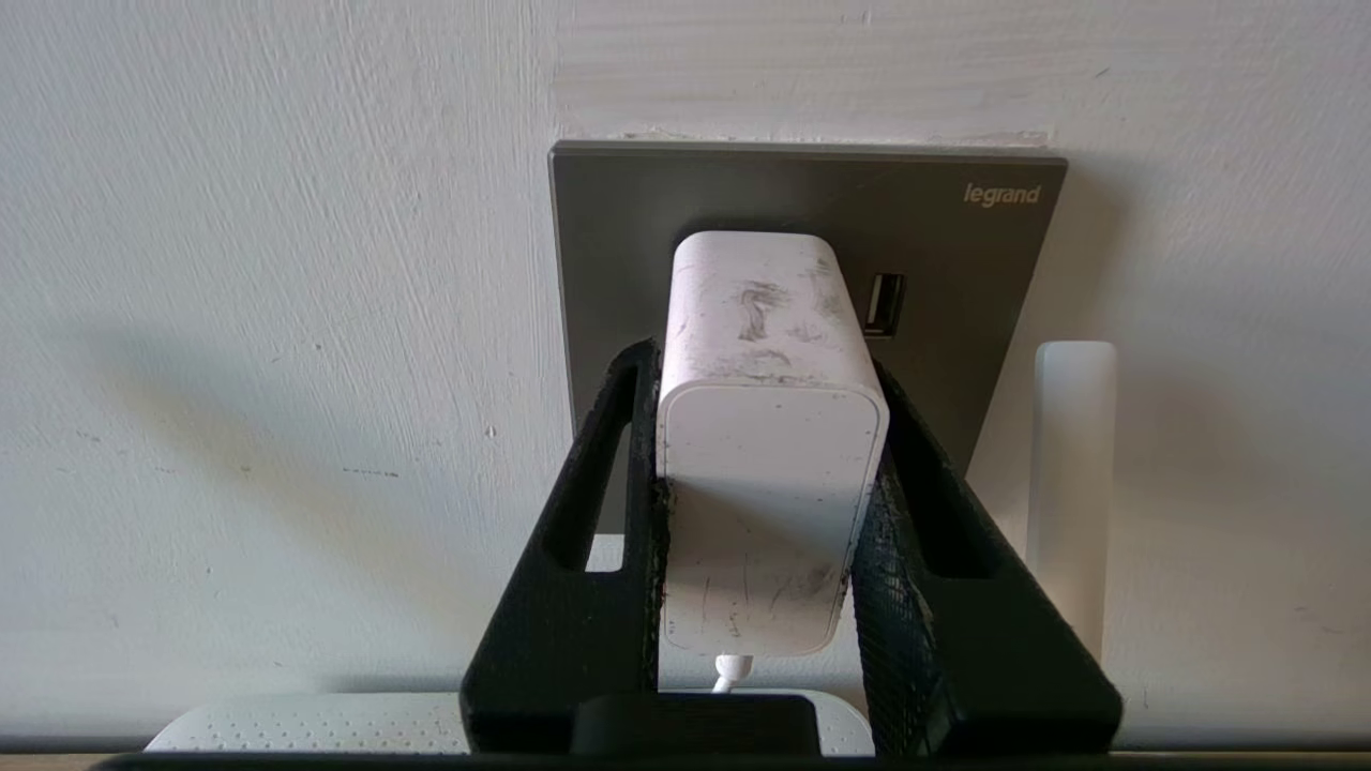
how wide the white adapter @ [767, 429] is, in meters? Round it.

around 0.03 meters

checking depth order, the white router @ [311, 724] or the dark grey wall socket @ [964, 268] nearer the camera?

the dark grey wall socket

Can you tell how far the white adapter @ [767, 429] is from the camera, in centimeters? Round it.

around 9 centimeters

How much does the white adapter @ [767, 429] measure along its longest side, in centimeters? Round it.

around 7 centimeters

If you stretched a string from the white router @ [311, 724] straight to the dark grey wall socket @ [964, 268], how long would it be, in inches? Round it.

around 8 inches

